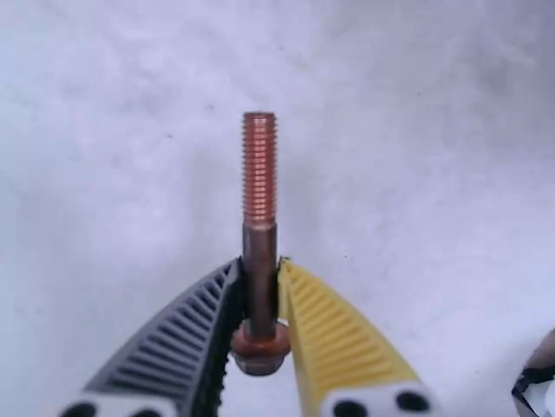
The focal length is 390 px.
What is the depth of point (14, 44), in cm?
13.0
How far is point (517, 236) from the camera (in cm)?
17.9
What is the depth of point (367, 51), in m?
0.14
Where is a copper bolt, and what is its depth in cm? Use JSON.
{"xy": [261, 347], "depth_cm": 12.6}
